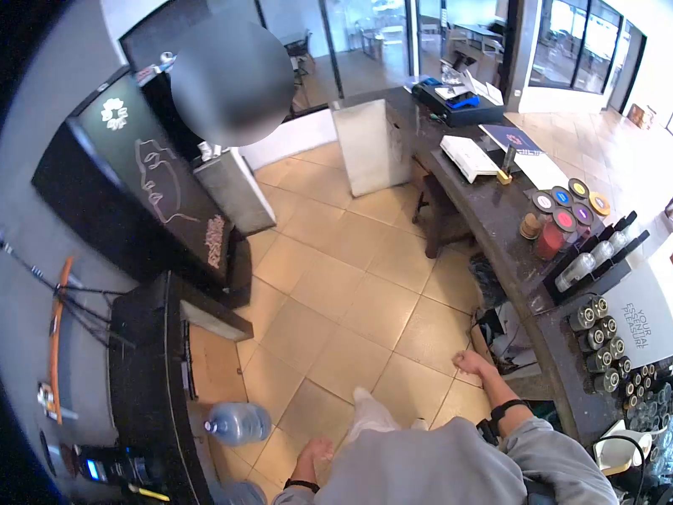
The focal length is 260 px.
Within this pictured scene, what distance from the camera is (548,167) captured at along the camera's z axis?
2.657ft

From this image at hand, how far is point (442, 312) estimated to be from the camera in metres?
1.49

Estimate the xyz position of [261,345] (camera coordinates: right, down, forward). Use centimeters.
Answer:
(-54.2, 64.2, 168.7)

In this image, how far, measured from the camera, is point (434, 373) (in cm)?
135.8

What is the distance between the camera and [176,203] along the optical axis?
3.918 ft

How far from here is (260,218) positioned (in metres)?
2.06

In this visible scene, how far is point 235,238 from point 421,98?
1.59 m

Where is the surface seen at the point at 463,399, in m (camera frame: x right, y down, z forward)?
(0.709, 0.867, 1.198)

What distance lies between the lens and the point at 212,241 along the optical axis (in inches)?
59.42

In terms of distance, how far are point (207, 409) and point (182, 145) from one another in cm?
163.5

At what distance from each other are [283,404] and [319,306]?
0.72m

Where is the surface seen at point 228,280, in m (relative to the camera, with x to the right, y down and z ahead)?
(-0.731, 0.183, 1.635)

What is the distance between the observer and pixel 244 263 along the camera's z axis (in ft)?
6.33

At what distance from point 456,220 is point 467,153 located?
2.411 ft

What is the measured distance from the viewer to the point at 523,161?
2.638 feet

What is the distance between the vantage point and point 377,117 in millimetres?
1520
